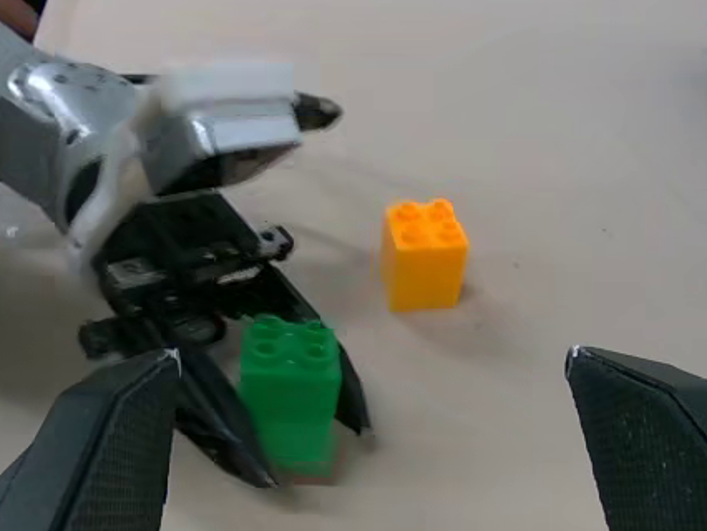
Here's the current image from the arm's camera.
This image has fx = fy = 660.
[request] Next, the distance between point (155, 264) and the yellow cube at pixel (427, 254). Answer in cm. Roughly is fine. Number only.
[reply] 11
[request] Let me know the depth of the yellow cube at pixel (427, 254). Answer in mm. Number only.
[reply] 269
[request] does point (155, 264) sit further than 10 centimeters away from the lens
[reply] Yes.
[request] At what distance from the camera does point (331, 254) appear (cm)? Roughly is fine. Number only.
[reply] 31
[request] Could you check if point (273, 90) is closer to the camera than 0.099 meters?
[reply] No.
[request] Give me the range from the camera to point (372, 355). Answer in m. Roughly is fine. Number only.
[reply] 0.26
